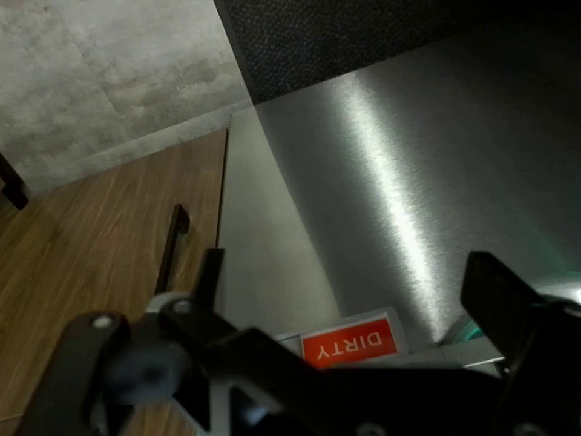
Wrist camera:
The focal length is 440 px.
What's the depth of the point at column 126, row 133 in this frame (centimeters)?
99.8

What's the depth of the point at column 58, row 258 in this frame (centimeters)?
70.0

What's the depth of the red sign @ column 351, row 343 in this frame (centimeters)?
37.7

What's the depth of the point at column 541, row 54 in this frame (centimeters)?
68.9

